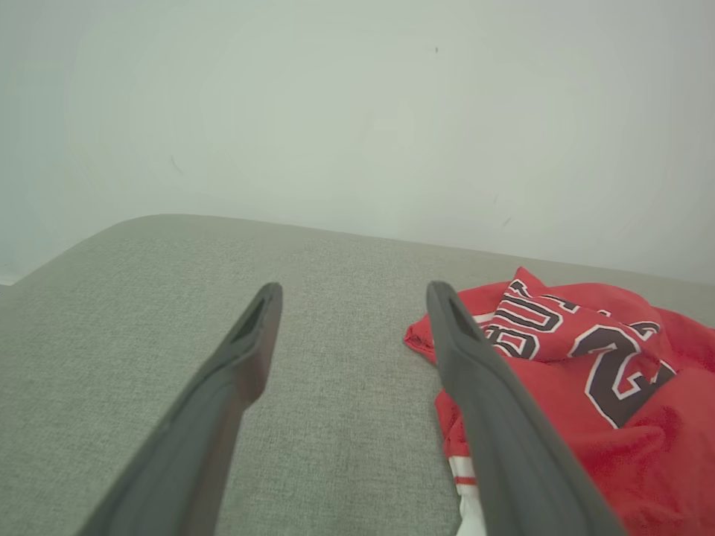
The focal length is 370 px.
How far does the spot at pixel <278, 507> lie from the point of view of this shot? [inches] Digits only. 7.0
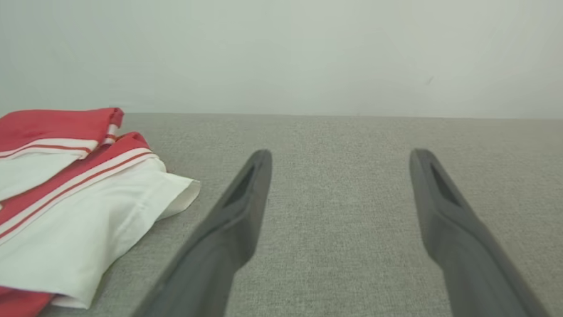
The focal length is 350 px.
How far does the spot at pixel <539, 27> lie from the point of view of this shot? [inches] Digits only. 20.6
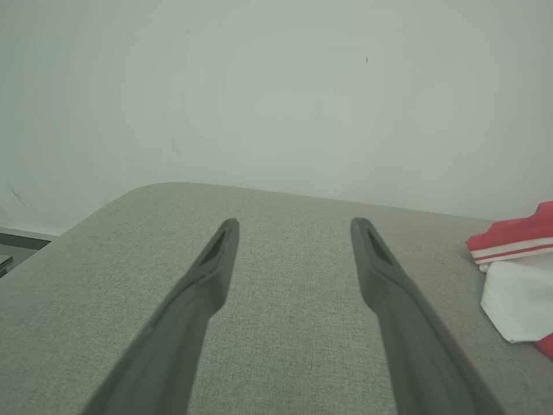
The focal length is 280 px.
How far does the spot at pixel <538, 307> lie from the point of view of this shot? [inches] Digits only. 9.3
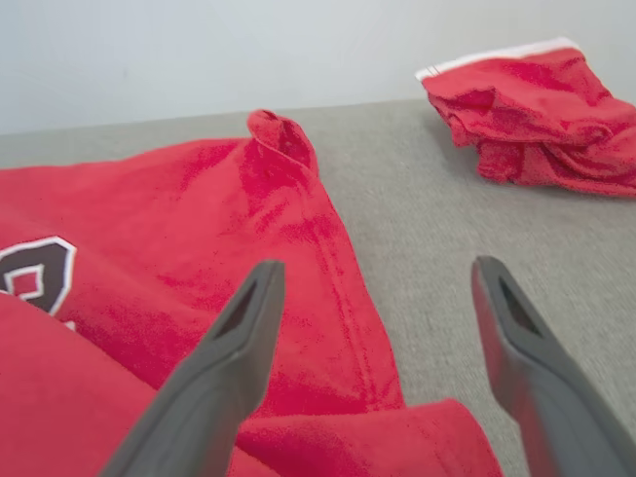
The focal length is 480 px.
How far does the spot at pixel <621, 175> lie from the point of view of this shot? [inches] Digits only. 11.2
